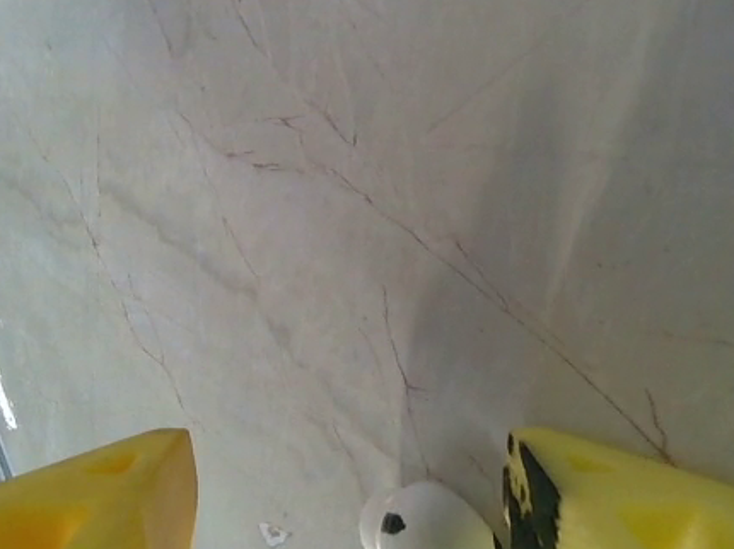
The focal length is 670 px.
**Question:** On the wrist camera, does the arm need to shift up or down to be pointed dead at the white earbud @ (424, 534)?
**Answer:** down

